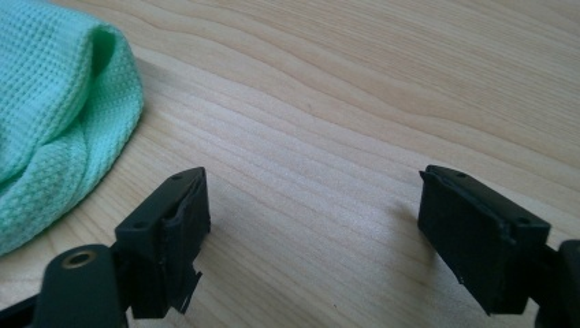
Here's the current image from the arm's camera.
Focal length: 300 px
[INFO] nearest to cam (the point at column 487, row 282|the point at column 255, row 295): the point at column 487, row 282
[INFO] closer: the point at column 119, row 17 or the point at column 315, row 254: the point at column 315, row 254
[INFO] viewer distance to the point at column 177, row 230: 2.5in
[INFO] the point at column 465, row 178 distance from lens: 3.1in
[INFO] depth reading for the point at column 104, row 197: 4.3in
